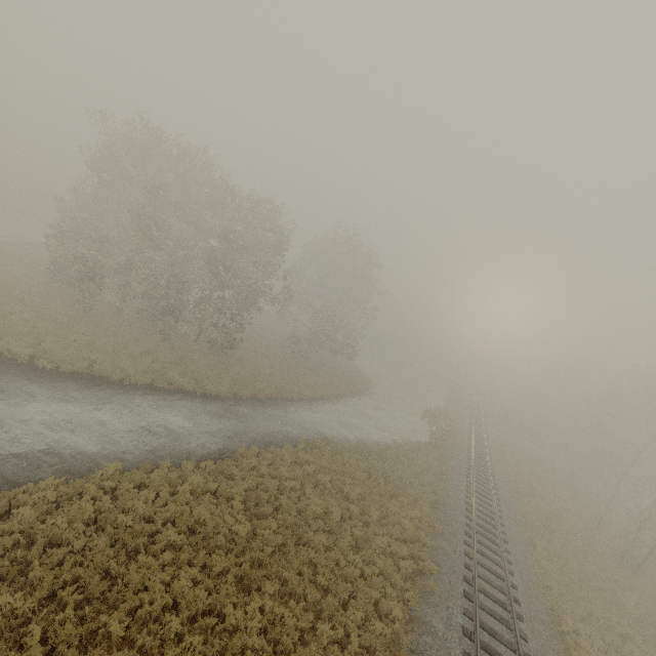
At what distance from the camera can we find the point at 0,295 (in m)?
23.2

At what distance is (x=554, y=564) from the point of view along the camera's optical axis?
19.8 metres

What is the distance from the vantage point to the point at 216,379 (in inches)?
947

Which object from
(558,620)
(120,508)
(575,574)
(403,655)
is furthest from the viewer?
(575,574)

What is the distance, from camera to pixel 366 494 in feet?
60.1

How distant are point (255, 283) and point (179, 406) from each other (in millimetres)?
11825

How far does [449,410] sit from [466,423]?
6.07 meters

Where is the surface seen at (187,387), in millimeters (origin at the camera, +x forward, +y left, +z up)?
(22125, 9507, -4045)

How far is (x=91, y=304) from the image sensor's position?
24531mm

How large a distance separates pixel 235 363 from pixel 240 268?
871 cm

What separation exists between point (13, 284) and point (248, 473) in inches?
989

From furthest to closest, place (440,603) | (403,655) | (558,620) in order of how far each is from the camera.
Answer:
1. (558,620)
2. (440,603)
3. (403,655)

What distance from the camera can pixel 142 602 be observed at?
9008 mm

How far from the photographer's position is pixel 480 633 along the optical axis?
474 inches

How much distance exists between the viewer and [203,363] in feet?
89.8

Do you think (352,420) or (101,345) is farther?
(352,420)

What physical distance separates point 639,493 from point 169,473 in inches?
1284

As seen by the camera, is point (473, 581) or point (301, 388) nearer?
point (473, 581)

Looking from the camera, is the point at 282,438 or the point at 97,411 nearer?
the point at 97,411
